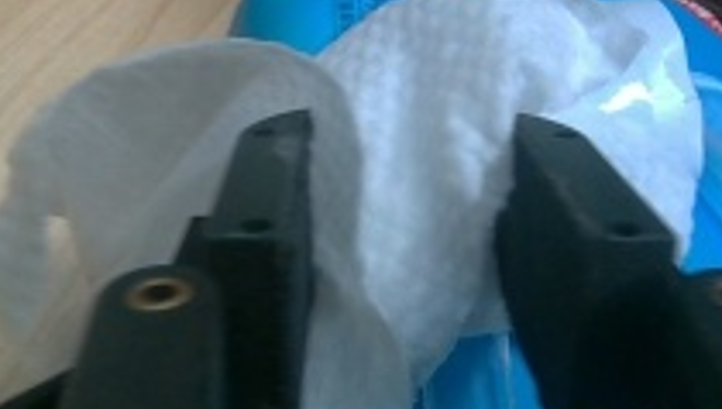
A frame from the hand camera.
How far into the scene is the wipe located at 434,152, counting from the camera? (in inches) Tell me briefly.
In camera coordinates, the wipe located at 434,152 has a depth of 4 in.
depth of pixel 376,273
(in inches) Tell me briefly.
Pixel 376,273 appears at a camera distance of 4 in.
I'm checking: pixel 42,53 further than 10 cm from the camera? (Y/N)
Y
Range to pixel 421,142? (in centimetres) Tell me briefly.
The depth of pixel 421,142 is 10 cm.
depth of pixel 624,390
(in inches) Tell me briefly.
Pixel 624,390 has a depth from the camera of 3 in.
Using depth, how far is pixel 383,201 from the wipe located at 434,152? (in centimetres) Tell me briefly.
The distance from pixel 383,201 to the wipe located at 434,152 is 1 cm.
